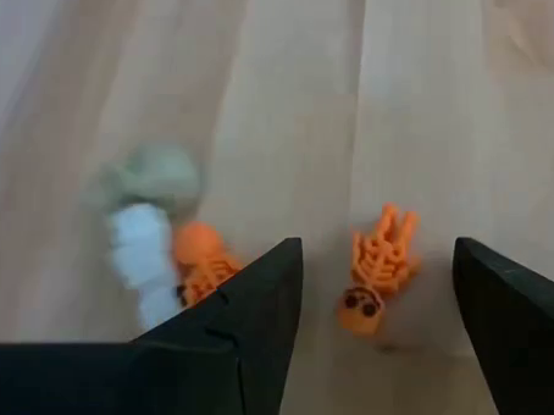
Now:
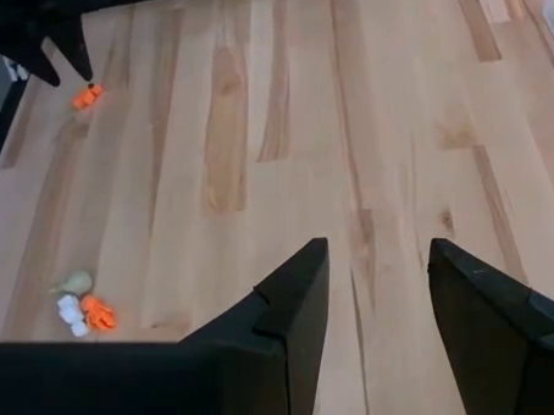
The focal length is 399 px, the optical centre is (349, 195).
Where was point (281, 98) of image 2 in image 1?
out of view
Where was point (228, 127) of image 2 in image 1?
out of view
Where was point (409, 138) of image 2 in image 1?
out of view
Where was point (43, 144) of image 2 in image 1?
out of view
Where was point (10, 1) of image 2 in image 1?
out of view
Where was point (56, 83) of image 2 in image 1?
out of view
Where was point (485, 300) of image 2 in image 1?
on the gripper
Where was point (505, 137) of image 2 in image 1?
out of view
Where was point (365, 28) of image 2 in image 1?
out of view
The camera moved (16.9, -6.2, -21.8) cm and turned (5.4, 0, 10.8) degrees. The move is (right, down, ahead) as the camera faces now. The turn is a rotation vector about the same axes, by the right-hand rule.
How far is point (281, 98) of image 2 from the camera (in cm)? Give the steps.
Same point in image 1: out of view, so can't triangulate
Estimated depth ≈ 40.9 cm
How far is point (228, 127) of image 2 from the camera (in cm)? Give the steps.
Same point in image 1: out of view, so can't triangulate
Estimated depth ≈ 40.0 cm
